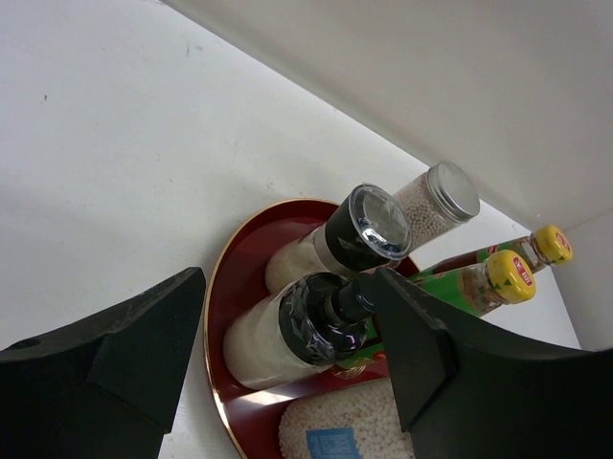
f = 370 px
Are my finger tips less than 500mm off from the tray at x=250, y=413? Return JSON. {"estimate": true}
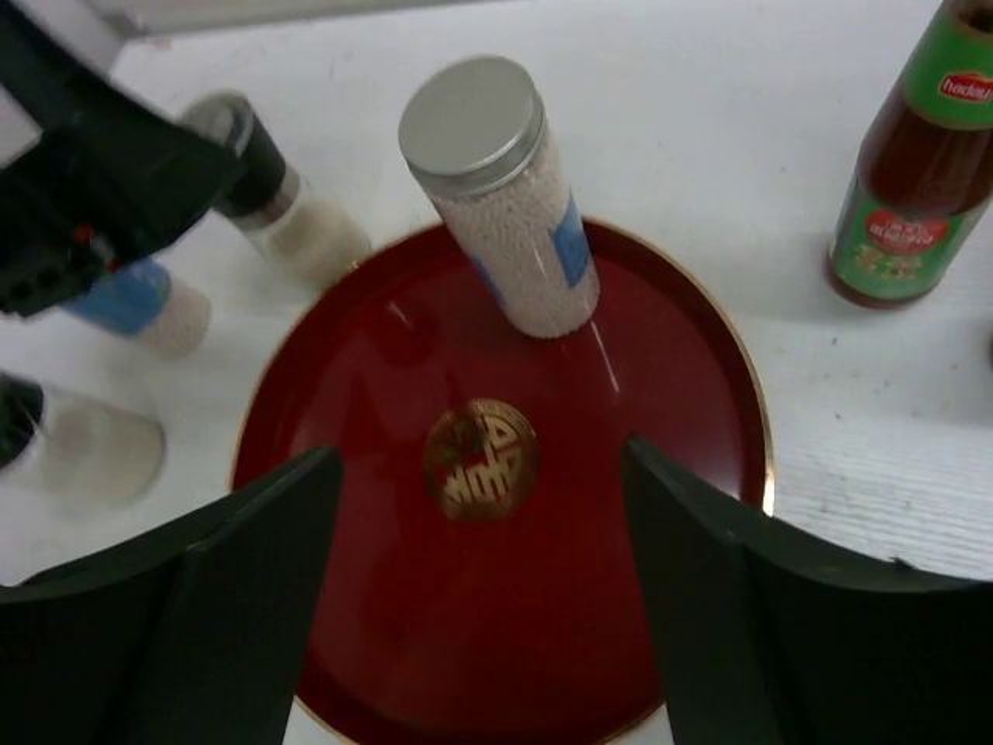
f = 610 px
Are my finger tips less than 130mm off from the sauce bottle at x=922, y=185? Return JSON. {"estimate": false}
